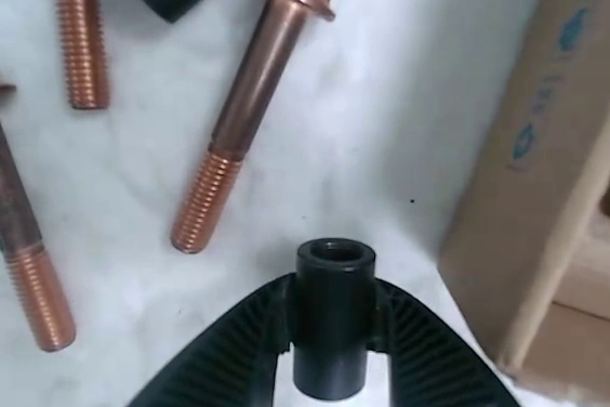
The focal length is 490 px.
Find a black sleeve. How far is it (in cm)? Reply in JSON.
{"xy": [332, 315], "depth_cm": 11.4}
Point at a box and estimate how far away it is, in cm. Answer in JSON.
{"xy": [560, 153], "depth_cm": 8.6}
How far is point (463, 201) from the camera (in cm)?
12.9
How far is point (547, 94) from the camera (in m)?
0.099
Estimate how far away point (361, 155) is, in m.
0.129
